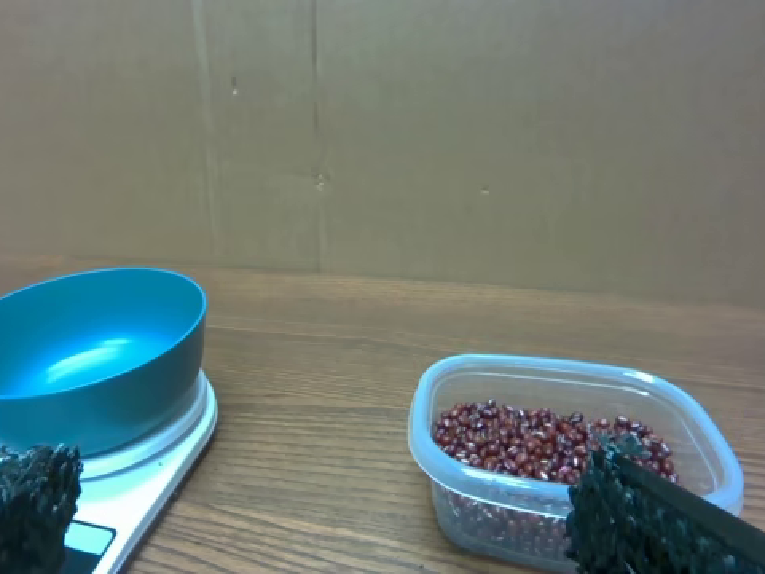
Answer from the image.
- Which way do you shift the gripper sideways to widen the gap between it and the white scale seen at x=133, y=477?
- right
- In the image, should the blue bowl seen at x=66, y=365 move up or down to reach the white scale seen at x=133, y=477?
- down
- In the picture, do the jaws of the gripper sit to the left or to the right of the blue bowl seen at x=66, y=365?
- right
- Picture the gripper moving 12 cm forward the way it points: would its fingertips end up short of the white scale seen at x=133, y=477?
- yes
